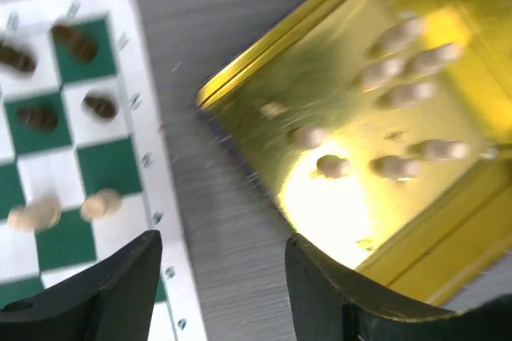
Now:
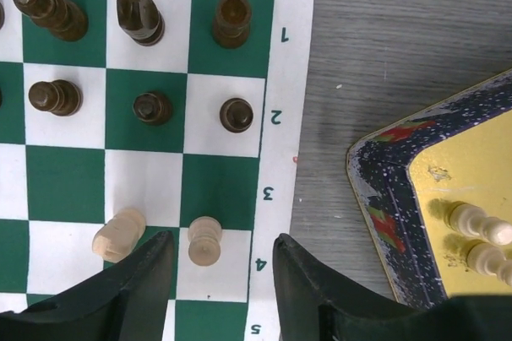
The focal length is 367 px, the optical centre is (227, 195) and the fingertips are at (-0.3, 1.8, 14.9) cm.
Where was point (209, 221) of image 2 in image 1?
[107, 192]
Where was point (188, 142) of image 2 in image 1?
[76, 136]
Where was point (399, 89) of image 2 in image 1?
[223, 56]
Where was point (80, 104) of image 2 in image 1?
out of view
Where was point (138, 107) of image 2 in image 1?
[32, 120]
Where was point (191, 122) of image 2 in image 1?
[74, 121]
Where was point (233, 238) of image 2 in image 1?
[130, 202]
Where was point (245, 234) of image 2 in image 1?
[138, 195]
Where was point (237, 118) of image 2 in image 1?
[107, 109]
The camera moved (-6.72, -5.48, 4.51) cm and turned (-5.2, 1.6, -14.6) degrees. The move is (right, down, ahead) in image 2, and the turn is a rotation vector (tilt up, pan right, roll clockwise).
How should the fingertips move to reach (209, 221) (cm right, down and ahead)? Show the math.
Match in image 1: (107, 192)
Lens distortion: small
With the camera's turn undone = (107, 192) rotated by (5.2, -1.6, 14.6) degrees = (104, 127)
Parallax in x = 104 - 209 = -105 px
Pixels from centre = 104 - 227 = -123 px
Depth = (focal length · move right - pixels from centre · move ahead) / parallax = (367 · (-6.72) - (-123) · 4.51) / (-105) = (-2466.24 - (-554.73)) / (-105) = -1911.51 / (-105) = 18.2 cm
Right of the camera = (x - centre x) · depth / focal length = (209 - 227) · 18.2 / 367 = -0.9 cm
Down from the camera = (y - centre y) · depth / focal length = (221 - 195) · 18.2 / 367 = 1.3 cm
Offset = (right, down, depth) - fingertips = (-0.9, 1.3, 18.2) - (-0.3, 1.8, 14.9) = (-0.6, -0.5, 3.3) cm
Between the fingers? no
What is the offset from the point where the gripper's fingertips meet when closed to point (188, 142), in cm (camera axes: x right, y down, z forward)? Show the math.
Match in image 1: (76, 136)
Lens distortion: small
With the camera's turn undone = (76, 136) rotated by (5.2, -1.6, 14.6) degrees = (85, 62)
Parallax in x = 85 - 188 = -103 px
Pixels from centre = 85 - 227 = -142 px
Depth = (focal length · move right - pixels from centre · move ahead) / parallax = (367 · (-6.72) - (-142) · 4.51) / (-103) = (-2466.24 - (-640.42)) / (-103) = -1825.82 / (-103) = 17.7 cm
Right of the camera = (x - centre x) · depth / focal length = (188 - 227) · 17.7 / 367 = -1.9 cm
Down from the camera = (y - centre y) · depth / focal length = (142 - 195) · 17.7 / 367 = -2.6 cm
Offset = (right, down, depth) - fingertips = (-1.9, -2.6, 17.7) - (-0.3, 1.8, 14.9) = (-1.6, -4.4, 2.8) cm
Between the fingers? no
